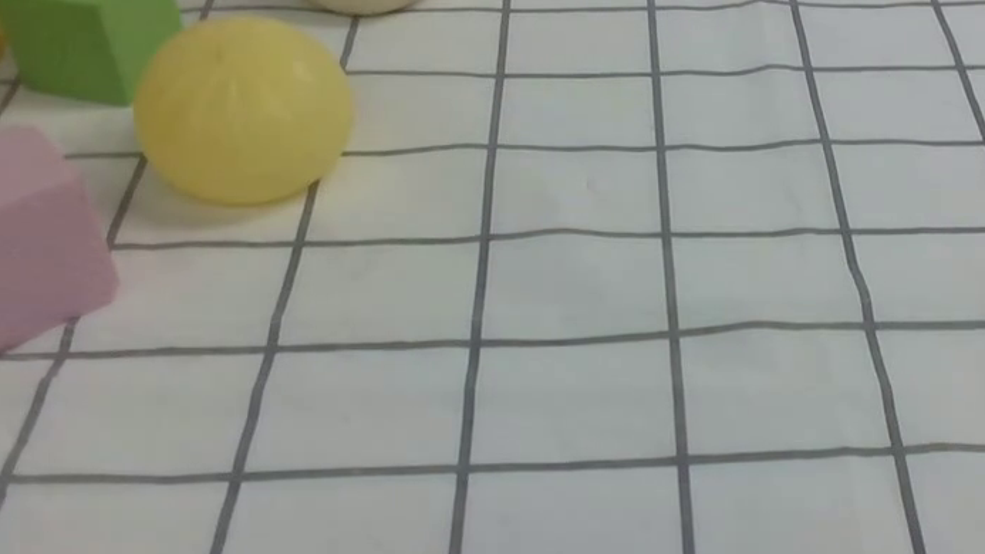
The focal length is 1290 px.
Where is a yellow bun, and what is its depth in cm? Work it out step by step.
Location: (242, 104)
Edge pixels: (243, 17), (243, 203)
Span in pixels = 203 − 17 = 186 px
Actual span ≈ 4.8 cm
Distance = focal length × actual span / span in pixels = 1290 × 4.8 / 186 = 33.3 cm
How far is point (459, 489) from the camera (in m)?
0.28
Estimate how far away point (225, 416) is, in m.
0.29
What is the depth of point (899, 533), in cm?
26.8
